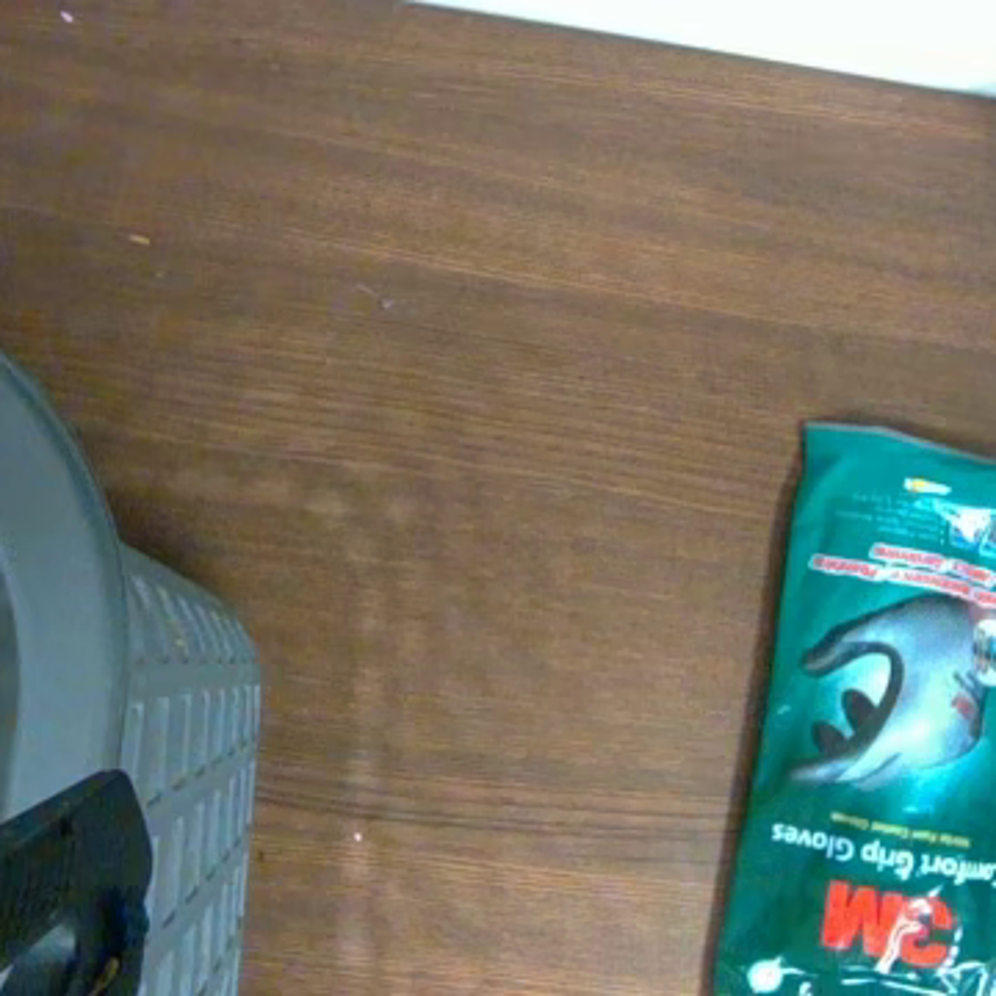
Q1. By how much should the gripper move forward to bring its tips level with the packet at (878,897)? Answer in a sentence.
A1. The gripper's remaining advance to be level with the packet at (878,897) is 216 millimetres.

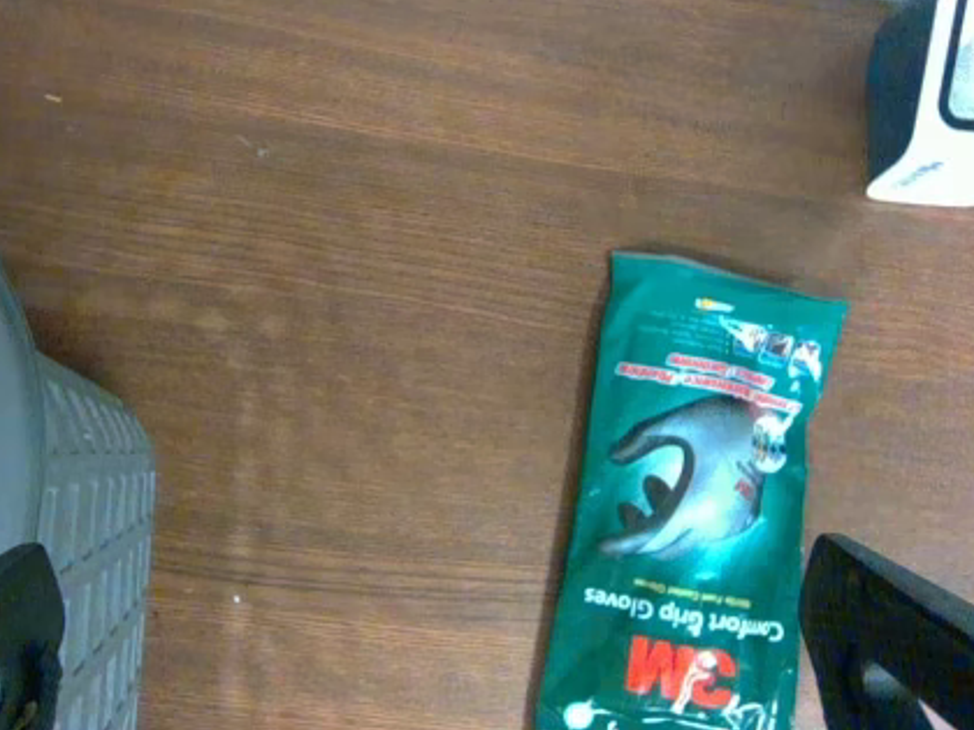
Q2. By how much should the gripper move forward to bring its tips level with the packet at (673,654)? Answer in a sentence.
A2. The gripper's remaining advance to be level with the packet at (673,654) is 215 millimetres.

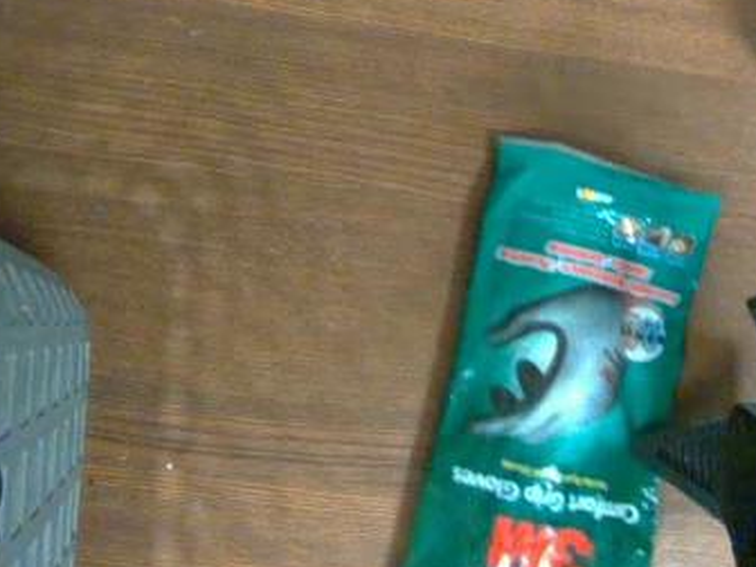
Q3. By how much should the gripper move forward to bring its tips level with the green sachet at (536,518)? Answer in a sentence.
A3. The gripper's remaining advance to be level with the green sachet at (536,518) is 221 millimetres.

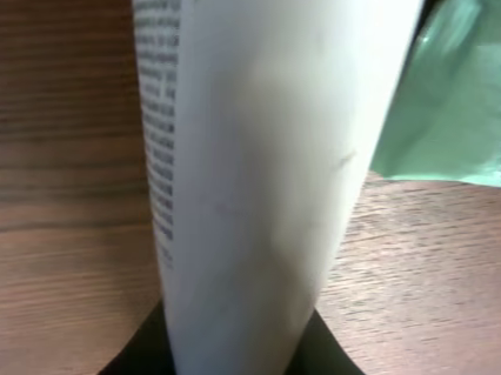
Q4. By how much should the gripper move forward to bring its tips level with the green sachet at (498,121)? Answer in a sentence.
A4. The gripper's remaining advance to be level with the green sachet at (498,121) is 8 millimetres.

